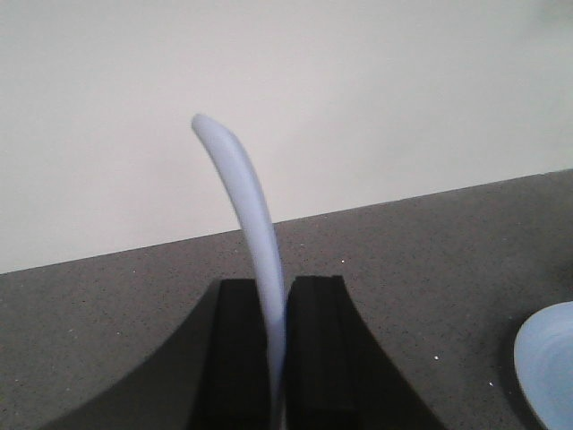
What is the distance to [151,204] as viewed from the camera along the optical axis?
649 millimetres

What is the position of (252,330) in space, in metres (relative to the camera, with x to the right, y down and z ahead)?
(-0.005, 0.028, 0.091)

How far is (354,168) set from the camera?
0.704 metres

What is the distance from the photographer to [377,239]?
26.32 inches

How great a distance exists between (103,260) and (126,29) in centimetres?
33.1

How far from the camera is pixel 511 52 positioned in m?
0.668

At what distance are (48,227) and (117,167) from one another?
0.438ft

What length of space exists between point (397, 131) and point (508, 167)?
9.57 inches

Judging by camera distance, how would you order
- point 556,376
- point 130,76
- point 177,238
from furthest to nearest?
point 177,238
point 130,76
point 556,376

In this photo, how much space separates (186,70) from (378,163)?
1.090 ft

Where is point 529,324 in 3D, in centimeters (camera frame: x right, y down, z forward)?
(27.4, 13.8, 47.9)

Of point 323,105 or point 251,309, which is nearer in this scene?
point 251,309

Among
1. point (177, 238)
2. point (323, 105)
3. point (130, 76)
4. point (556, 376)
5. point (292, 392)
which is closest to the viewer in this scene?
point (292, 392)

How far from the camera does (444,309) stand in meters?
0.545

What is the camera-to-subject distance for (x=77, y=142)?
22.79 inches

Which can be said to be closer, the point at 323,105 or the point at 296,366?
the point at 296,366

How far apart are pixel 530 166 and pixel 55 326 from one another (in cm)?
79.7

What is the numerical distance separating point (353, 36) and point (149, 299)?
0.445 meters

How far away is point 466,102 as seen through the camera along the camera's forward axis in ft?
2.274

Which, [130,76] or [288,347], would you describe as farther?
[130,76]

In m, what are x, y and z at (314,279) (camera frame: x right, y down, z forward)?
(0.010, 0.020, 0.106)

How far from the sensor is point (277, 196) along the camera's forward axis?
27.37 inches

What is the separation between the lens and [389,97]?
2.151 ft
